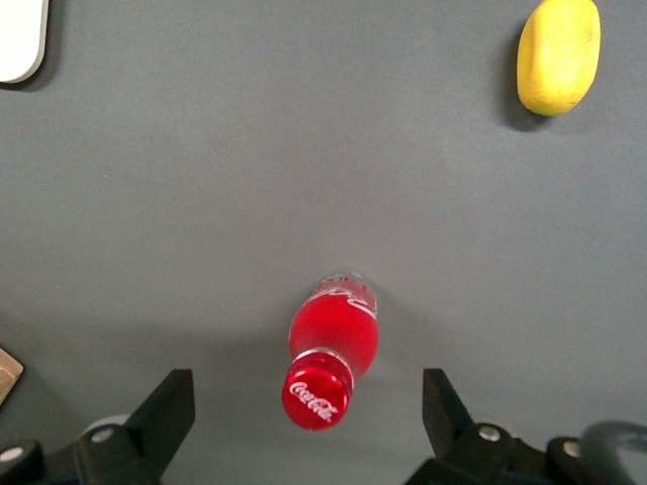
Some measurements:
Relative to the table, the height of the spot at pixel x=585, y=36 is 5.2 cm.
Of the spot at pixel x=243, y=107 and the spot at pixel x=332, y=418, the spot at pixel x=332, y=418 is higher.
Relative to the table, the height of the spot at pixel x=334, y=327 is 14.2 cm.
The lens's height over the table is 33.0 cm.
